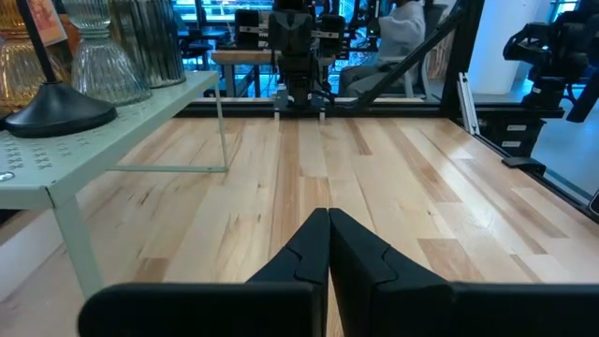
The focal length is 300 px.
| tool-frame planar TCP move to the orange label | left by 9.9 inches, then up by 3.2 inches |
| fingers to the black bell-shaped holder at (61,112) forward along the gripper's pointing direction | 4.2 inches |
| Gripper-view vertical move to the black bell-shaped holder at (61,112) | up |
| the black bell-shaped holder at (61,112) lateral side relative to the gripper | left |
